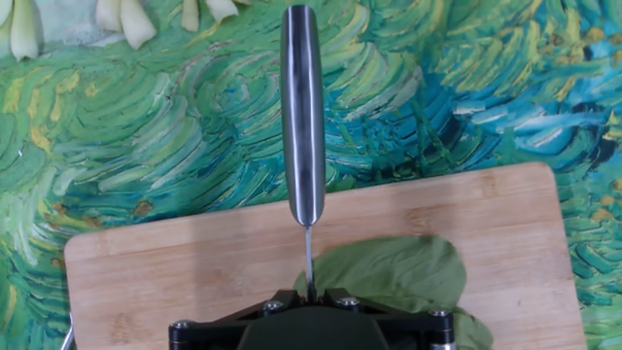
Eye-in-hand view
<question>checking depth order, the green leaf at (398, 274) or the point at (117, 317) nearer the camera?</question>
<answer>The green leaf at (398, 274)</answer>
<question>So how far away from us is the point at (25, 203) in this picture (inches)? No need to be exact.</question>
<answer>Roughly 11 inches</answer>
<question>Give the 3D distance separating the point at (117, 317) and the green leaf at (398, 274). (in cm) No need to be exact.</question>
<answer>Roughly 17 centimetres</answer>
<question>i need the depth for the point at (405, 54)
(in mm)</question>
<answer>Roughly 232 millimetres</answer>
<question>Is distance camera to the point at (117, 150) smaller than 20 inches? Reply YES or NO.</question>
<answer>YES</answer>
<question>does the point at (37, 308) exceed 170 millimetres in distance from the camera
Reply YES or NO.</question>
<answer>YES</answer>
